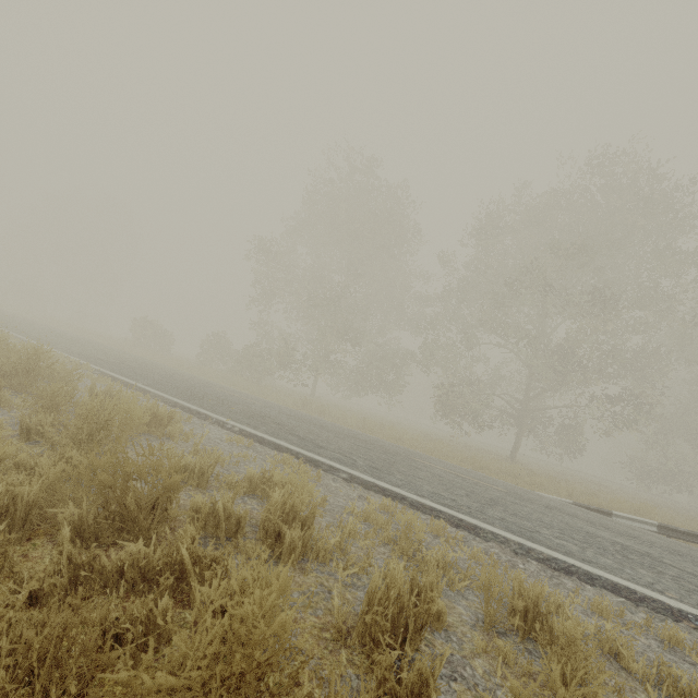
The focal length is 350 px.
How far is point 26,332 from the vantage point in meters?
13.2

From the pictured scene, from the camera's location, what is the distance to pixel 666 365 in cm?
1969

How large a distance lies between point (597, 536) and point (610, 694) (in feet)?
15.2

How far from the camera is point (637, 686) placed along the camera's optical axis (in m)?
2.40

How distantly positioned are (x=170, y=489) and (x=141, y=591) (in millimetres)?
572

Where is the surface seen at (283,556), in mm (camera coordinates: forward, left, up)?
(2605, 493, -1551)

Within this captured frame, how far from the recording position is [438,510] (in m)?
5.03

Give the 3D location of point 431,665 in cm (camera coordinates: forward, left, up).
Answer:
(162, -38, -147)

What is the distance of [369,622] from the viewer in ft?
6.17

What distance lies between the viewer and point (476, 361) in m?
23.1

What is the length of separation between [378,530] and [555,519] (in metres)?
4.29

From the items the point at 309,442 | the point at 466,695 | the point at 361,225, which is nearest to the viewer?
the point at 466,695

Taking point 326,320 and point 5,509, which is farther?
point 326,320

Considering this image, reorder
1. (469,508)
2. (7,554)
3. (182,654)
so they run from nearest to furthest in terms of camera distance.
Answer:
(182,654) < (7,554) < (469,508)

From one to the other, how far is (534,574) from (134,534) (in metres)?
4.11

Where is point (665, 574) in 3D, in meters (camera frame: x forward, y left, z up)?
(4.85, -4.40, -3.13)

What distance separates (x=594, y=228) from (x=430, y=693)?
24.7 meters

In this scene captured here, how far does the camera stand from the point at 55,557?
1.87 meters

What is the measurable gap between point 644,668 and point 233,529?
3.21 metres

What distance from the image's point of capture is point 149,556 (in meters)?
2.10

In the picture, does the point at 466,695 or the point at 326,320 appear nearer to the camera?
the point at 466,695

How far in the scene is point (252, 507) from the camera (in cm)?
351

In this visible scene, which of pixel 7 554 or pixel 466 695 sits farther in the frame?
pixel 466 695
